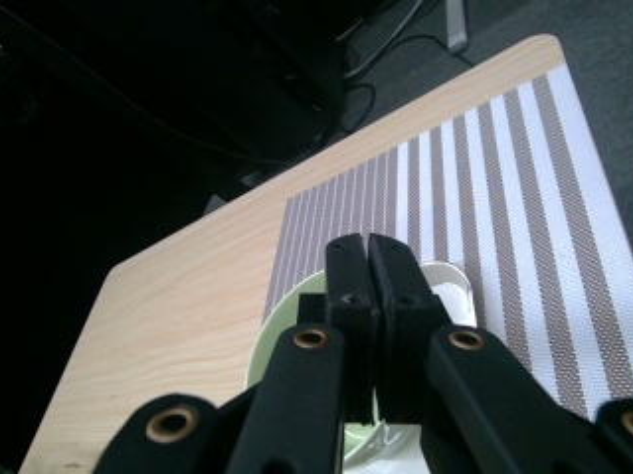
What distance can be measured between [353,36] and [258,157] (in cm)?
93.1

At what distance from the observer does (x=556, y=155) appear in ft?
0.949

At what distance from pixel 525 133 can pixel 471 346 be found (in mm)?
297

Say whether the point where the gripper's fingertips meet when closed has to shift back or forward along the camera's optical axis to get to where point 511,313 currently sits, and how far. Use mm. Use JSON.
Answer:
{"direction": "forward", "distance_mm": 145}

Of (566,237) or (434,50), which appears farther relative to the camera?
(434,50)

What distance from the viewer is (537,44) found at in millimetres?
353

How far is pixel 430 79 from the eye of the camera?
5.197ft

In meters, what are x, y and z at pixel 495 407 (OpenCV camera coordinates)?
(0.023, 0.022, 0.055)

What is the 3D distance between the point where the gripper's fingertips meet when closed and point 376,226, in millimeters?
270

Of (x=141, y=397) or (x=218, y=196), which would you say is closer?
(x=141, y=397)

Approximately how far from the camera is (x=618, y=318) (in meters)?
0.217

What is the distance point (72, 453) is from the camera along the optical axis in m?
0.556

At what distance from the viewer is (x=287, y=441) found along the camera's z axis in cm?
5.1

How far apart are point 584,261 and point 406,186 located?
164 millimetres

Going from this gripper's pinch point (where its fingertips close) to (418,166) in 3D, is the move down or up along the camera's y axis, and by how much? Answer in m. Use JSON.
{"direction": "up", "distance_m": 0.069}

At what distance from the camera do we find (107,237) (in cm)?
145.3

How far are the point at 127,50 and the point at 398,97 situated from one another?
97.2 cm

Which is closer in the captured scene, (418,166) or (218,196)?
(418,166)

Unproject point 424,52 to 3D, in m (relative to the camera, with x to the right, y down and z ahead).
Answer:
(0.430, -0.739, 1.707)

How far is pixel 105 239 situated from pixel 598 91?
1.515 meters

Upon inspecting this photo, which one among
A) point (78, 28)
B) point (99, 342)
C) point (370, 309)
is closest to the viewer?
point (370, 309)

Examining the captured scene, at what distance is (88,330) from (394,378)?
2.631 ft

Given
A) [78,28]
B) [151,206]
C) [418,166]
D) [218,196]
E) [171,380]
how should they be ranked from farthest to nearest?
[218,196]
[151,206]
[78,28]
[171,380]
[418,166]

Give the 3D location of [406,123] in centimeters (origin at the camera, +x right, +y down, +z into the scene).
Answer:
(8.9, -11.2, 42.3)

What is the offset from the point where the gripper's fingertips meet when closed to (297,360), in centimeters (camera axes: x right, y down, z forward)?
(-1.3, 1.2, -4.7)

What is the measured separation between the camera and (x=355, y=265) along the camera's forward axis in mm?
95

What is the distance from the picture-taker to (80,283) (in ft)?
4.422
